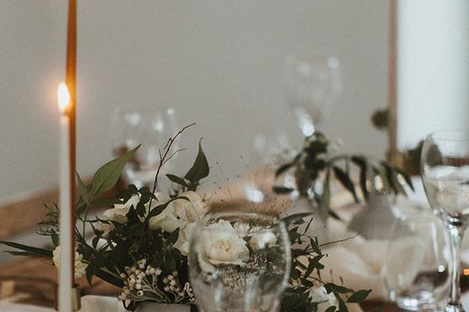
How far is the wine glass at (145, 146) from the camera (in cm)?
265.2
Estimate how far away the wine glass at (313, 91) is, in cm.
352.9
